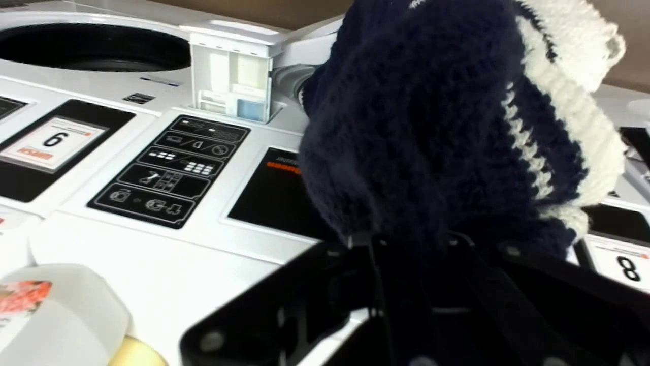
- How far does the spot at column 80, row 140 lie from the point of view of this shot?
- around 19.5 in
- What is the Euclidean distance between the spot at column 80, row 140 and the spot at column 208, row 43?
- around 8.5 in
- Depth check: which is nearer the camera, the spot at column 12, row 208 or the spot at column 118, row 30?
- the spot at column 12, row 208
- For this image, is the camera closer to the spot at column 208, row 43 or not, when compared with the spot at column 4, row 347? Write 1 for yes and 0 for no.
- 0
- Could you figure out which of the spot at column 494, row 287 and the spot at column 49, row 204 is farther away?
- the spot at column 49, row 204
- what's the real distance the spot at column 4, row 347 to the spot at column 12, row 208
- around 6.9 in
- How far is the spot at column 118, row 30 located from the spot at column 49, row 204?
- around 33.9 in
